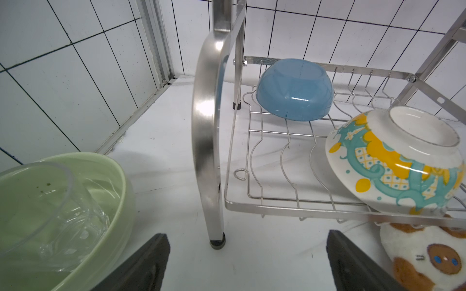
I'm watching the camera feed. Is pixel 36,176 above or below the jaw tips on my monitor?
In the camera image, pixel 36,176 is above the jaw tips.
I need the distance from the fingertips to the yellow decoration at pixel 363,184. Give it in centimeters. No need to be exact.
Distance is 13 centimeters.
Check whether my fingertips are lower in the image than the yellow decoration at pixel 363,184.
Yes.
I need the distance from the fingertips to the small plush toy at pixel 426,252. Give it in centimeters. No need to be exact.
Distance is 18 centimeters.
